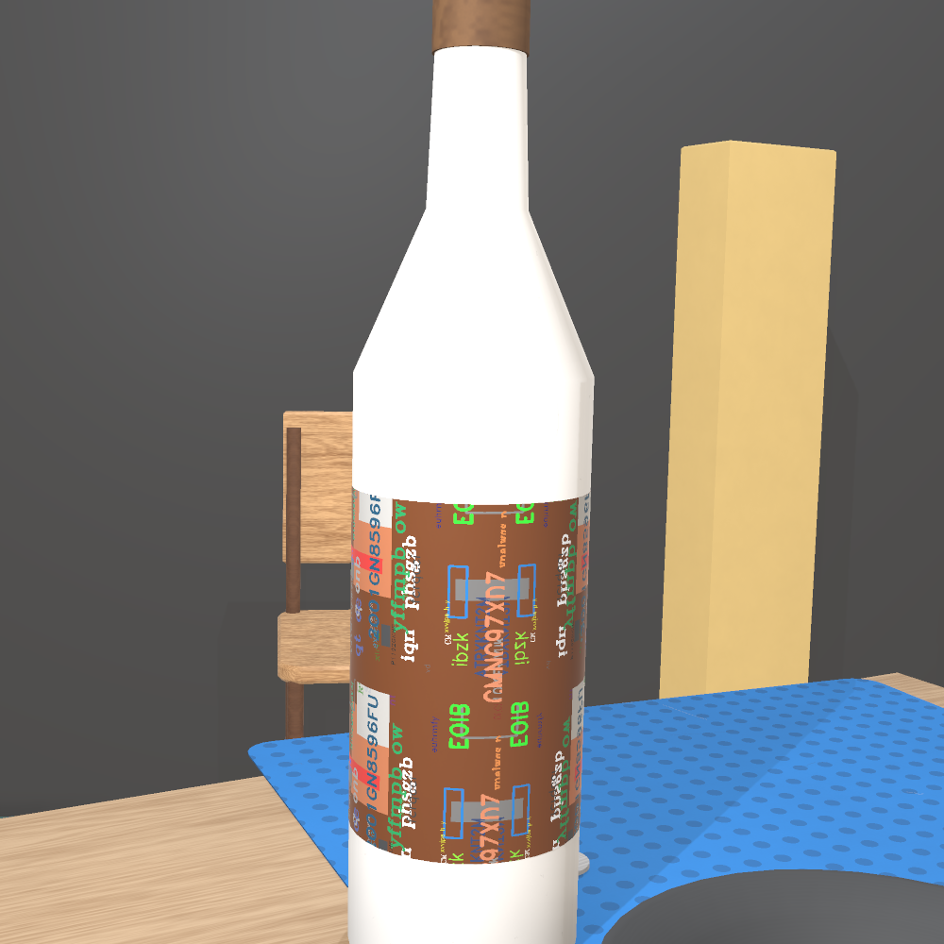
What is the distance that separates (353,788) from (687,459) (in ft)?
7.417

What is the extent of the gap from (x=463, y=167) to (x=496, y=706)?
16.2cm

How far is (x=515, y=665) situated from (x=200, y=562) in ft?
7.978

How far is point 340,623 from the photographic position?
8.375 ft

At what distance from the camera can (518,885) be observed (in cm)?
41.5

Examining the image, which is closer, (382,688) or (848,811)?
(382,688)

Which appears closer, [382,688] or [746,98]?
[382,688]

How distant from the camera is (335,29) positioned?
8.758 ft

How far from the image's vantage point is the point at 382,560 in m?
0.409

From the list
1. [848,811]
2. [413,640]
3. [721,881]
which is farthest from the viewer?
[848,811]

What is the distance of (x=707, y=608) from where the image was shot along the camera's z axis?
261.0cm

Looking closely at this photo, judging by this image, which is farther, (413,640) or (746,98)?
(746,98)

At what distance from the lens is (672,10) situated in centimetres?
275.8

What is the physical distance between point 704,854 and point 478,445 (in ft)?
0.715

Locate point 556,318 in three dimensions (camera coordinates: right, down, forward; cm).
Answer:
(2.6, -4.6, 41.0)

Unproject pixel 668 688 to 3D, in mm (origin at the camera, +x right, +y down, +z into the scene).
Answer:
(396, 435, 2728)

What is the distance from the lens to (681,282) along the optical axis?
2.637 meters

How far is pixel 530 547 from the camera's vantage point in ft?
1.320

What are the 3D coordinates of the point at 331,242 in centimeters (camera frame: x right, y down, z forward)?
(-28.1, -46.1, 272.1)

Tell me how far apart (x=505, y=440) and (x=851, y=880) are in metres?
0.196

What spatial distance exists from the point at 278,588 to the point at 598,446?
0.731 metres

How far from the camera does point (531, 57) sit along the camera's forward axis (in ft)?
8.956

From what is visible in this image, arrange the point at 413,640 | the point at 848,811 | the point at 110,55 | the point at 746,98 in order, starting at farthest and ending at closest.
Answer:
the point at 746,98 → the point at 110,55 → the point at 848,811 → the point at 413,640
